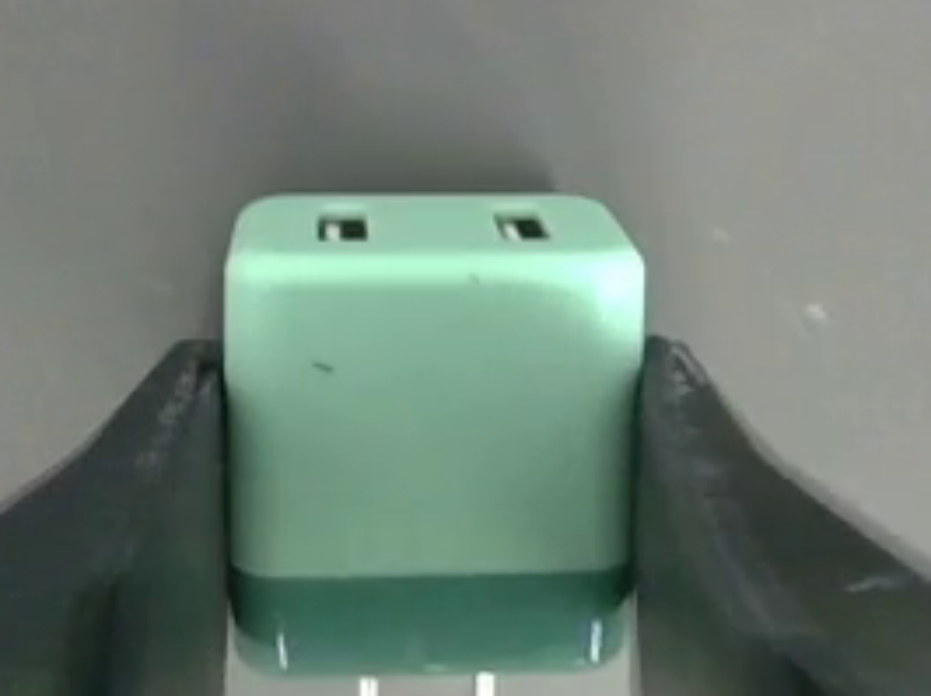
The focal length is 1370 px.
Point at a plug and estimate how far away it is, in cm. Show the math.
Pixel: (428, 348)
Endpoints: (434, 197), (434, 673)
Span in the image = 673 - 197 = 476 px
True span ≈ 4.5 cm
Depth = focal length × true span / span in the image = 1370 × 4.5 / 476 = 13.0 cm
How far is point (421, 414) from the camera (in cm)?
12.1
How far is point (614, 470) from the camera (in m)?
0.12
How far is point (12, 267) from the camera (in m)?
0.15
